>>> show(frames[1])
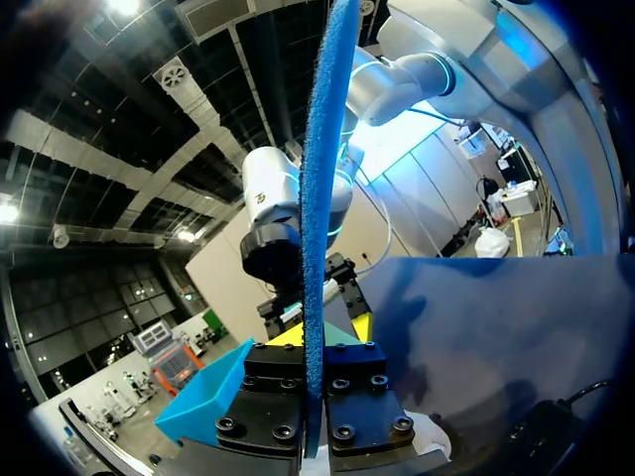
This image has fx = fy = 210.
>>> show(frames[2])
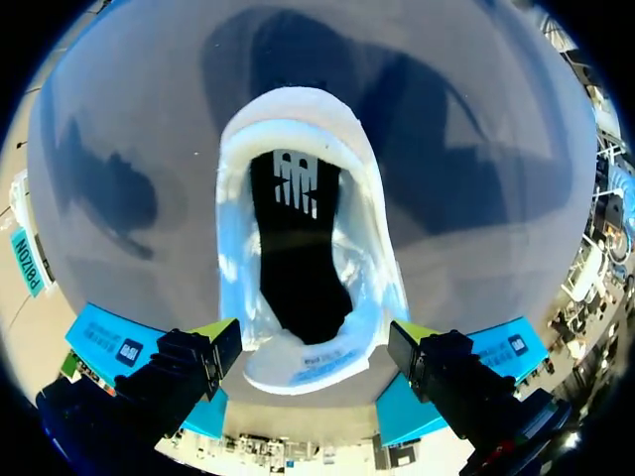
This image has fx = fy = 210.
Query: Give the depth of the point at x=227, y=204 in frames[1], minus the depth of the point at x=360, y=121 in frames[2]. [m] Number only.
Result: 7.54
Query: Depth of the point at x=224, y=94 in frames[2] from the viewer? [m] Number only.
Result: 0.13
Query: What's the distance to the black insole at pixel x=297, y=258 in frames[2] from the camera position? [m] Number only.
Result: 0.16
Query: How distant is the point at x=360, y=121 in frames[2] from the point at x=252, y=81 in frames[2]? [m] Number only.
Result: 0.10
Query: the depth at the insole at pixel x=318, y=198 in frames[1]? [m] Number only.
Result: 0.06
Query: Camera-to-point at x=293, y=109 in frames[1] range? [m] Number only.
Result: 6.08
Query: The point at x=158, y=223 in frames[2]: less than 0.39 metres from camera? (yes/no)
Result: yes
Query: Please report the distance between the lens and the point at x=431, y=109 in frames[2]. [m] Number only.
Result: 0.14
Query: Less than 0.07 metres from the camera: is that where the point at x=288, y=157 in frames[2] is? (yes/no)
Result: no
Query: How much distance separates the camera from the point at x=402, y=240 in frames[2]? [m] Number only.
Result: 0.20
